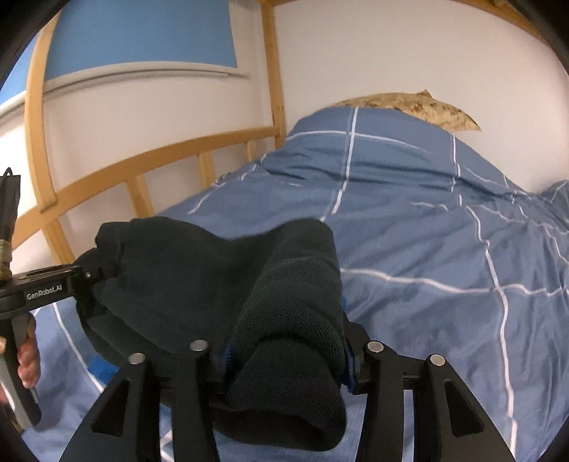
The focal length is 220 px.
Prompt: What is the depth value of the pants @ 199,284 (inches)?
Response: The pants @ 199,284 sits about 5.6 in away.

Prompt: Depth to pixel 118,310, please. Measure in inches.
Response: About 5.1 in from the camera.

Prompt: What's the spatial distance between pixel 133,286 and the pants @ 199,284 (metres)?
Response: approx 0.066 m

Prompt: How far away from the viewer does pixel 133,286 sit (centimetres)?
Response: Roughly 14.6 cm.

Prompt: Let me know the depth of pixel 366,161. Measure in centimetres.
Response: Depth: 54.7 cm.

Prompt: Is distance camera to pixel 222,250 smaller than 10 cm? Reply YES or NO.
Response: NO

